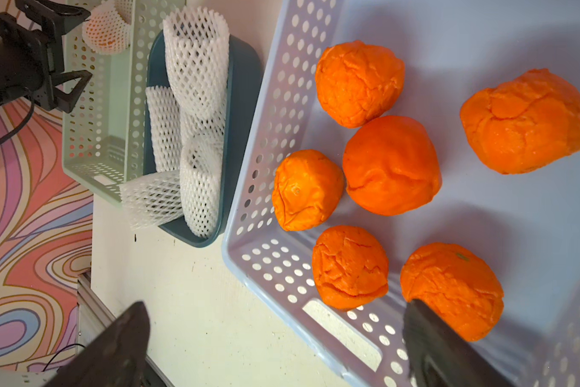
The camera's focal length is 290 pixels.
sideways offset of the lavender basket located at (260,146) from fingertips (cm; use signs: + is right): -2.1
fingertip plane to the lavender basket located at (260,146) (cm): 18.1
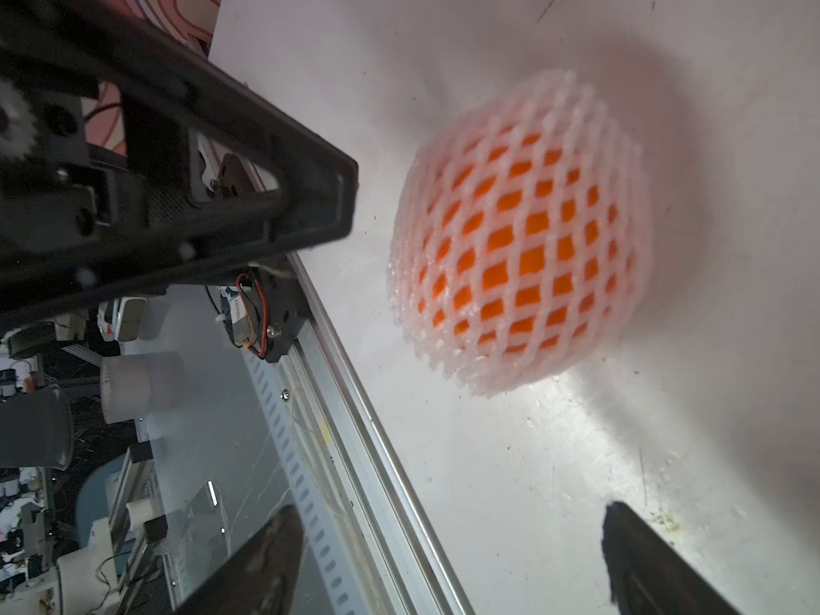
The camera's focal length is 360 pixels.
sideways offset of the netted orange located at (520,238) from fingertips (cm; use signs: + is right): 1.6
fingertip plane to the netted orange located at (520,238) (cm): 3.2
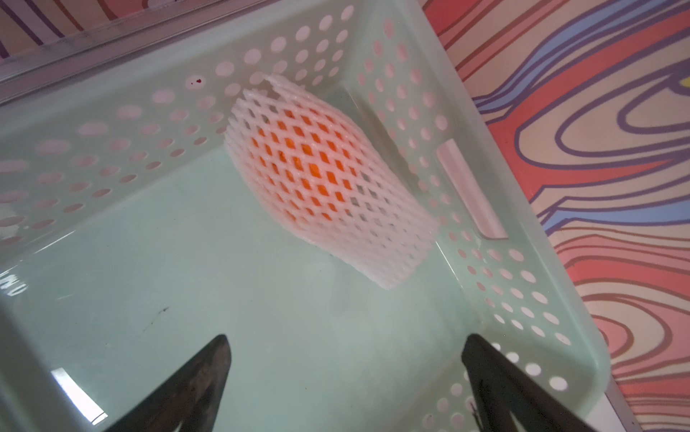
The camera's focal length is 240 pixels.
sideways offset of the green basket located at (112,150) from fingertips (cm; count right as positive): -11.1
fingertip plane to the green basket located at (112,150) (cm): 5.2
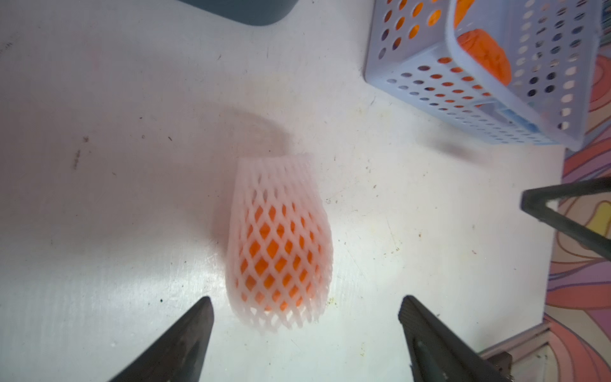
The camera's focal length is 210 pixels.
sideways offset of the orange located at (271,265) from fingertips (cm; positive means right): -1.8
fingertip plane to the orange located at (271,265) (cm): 1.9
